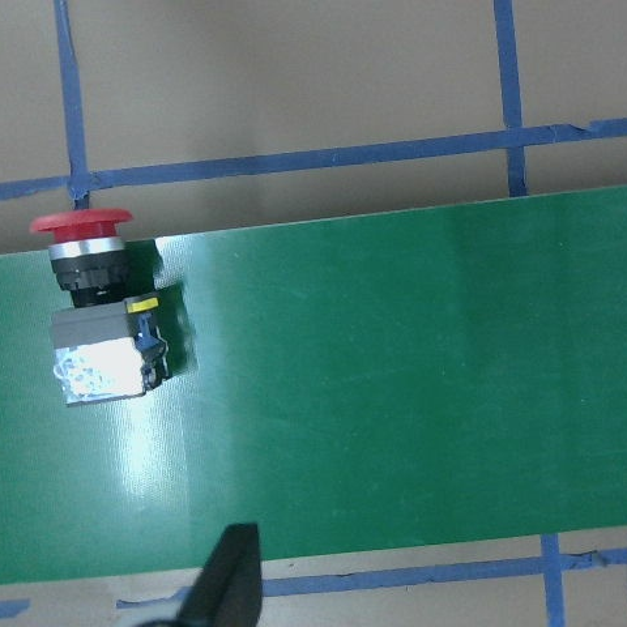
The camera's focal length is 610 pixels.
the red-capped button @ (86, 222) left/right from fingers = 5.7 in to the left
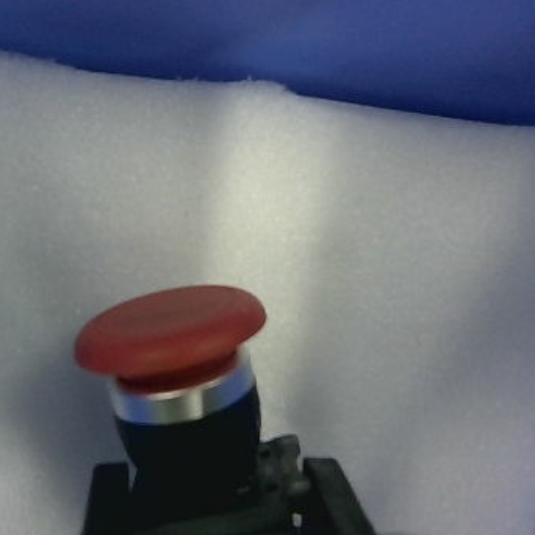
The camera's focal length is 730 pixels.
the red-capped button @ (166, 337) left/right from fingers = 0.4 in to the left
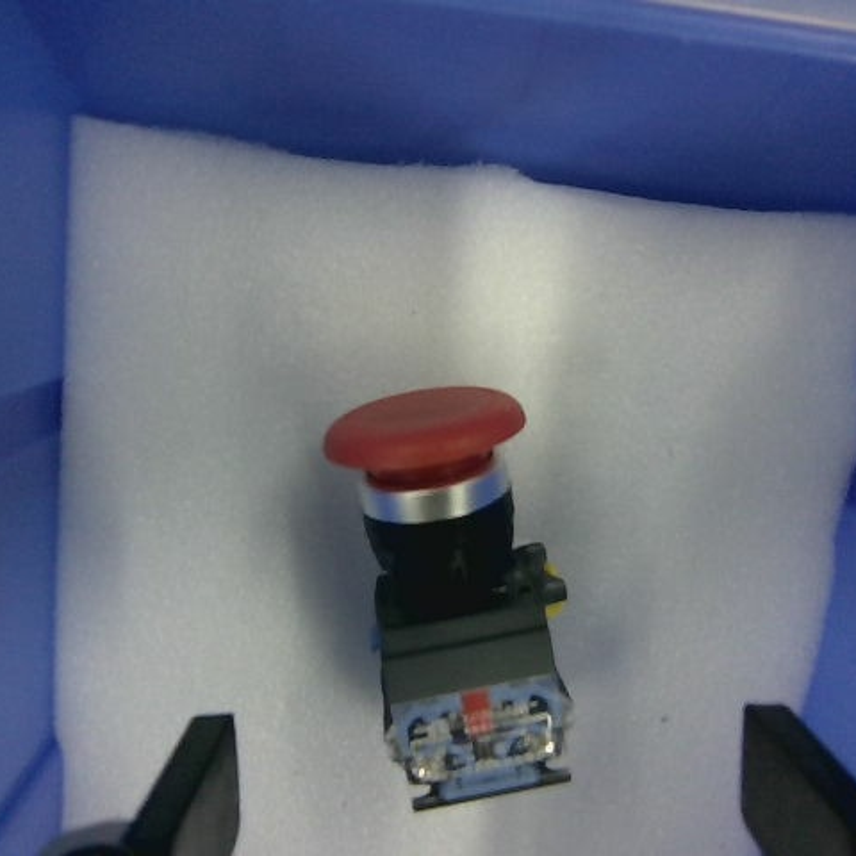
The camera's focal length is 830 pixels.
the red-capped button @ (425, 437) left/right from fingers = 0.4 in to the left
